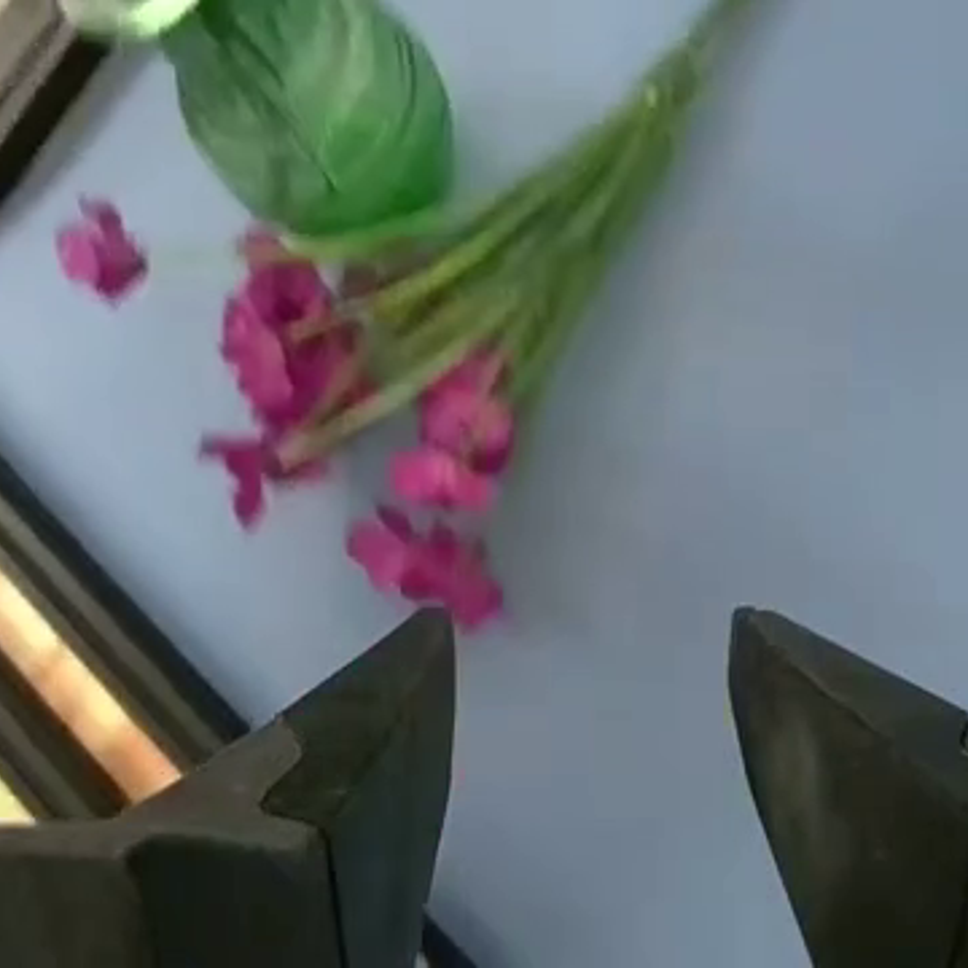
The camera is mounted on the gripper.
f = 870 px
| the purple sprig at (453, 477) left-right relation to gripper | left |
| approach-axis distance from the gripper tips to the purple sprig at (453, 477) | 15.2 centimetres |
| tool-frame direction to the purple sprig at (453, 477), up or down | down |
